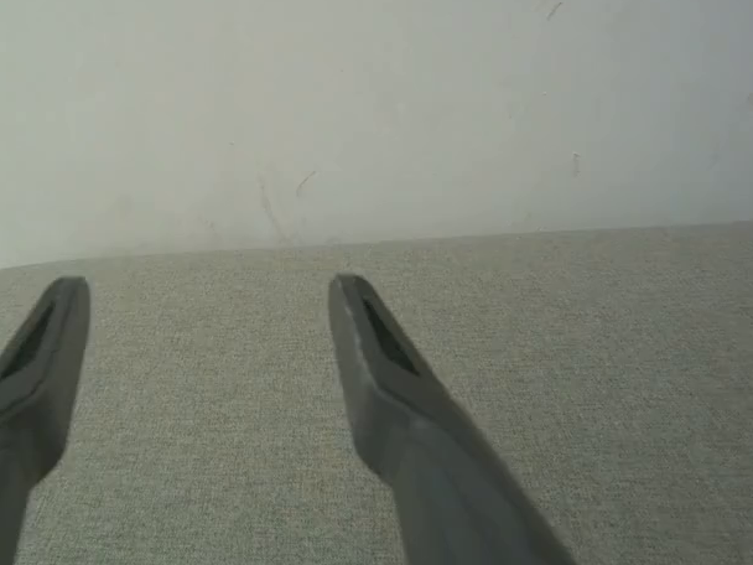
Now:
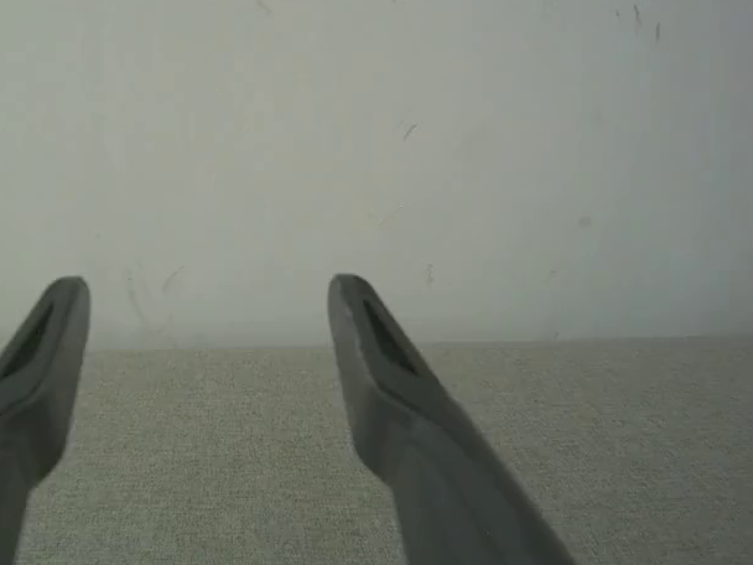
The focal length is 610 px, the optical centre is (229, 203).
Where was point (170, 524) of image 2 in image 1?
[335, 377]
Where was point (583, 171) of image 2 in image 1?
[751, 43]
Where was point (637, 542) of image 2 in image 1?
out of view
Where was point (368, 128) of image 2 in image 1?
[506, 11]
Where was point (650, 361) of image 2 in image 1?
out of view
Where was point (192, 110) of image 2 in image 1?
[320, 8]
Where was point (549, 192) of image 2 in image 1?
[710, 69]
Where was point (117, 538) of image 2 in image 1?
[287, 388]
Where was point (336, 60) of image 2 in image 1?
out of view
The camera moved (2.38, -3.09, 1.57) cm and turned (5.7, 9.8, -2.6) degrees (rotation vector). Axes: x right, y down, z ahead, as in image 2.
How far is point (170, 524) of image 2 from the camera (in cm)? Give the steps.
Same point in image 1: (335, 377)
Lens distortion: small
Corrected for the turn = (335, 377) rotated by (-5.7, -9.8, 2.6) degrees = (222, 444)
Parallax in y = 444 - 524 = -80 px
Pixels from centre = 444 - 203 = 241 px
Depth = (focal length * move down - pixels from centre * move ahead) / parallax = (610 * (-3.09) - 241 * 1.57) / (-80) = (-1884.9 - 378.37) / (-80) = -2263.27 / (-80) = 28.3 cm
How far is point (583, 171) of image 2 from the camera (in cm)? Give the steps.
Same point in image 1: (751, 43)
Lens distortion: too large to triangulate
Depth: about 49.9 cm
